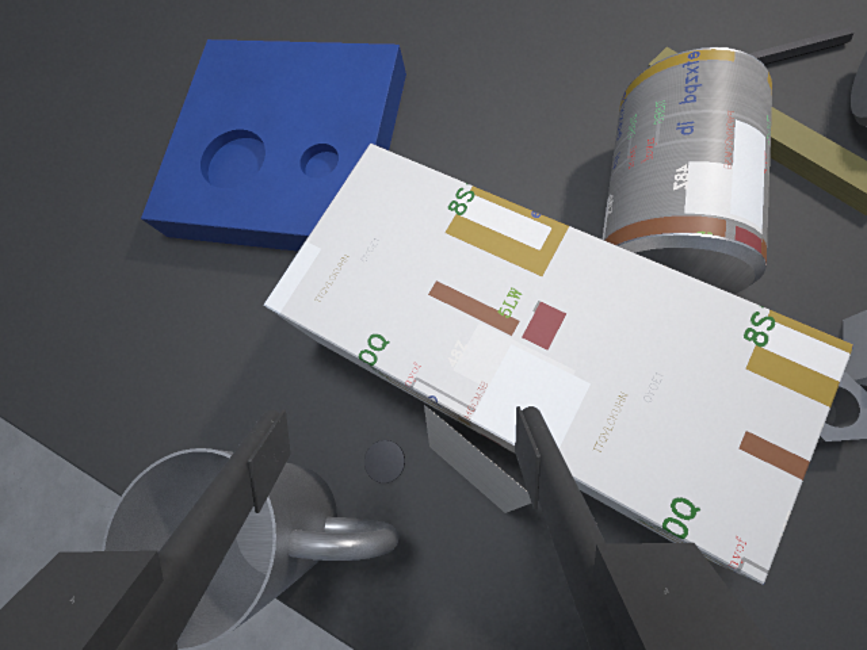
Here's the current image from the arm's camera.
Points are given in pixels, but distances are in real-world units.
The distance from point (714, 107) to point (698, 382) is 0.130 m.
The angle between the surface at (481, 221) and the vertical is 90 deg.
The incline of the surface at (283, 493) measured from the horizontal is 87 deg.
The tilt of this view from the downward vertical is 18 deg.
